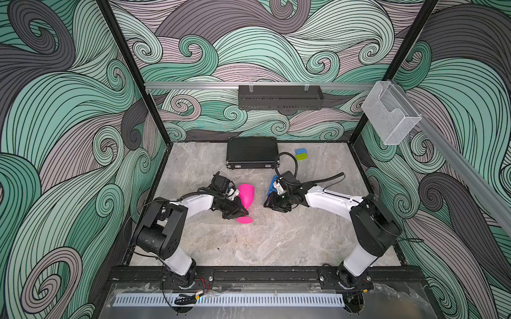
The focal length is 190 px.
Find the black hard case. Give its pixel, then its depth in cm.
(256, 149), 120.3 cm
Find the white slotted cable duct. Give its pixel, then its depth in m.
(202, 300), 0.711 m
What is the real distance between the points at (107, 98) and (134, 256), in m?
0.65
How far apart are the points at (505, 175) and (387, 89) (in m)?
0.55
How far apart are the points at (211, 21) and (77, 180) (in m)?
0.77
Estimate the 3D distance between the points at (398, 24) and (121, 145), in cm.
126.0
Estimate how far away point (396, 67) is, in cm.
88.6
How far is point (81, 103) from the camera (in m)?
0.64
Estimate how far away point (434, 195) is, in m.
0.72
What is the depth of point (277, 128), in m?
1.22
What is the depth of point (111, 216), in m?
0.78
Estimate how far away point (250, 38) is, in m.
0.83
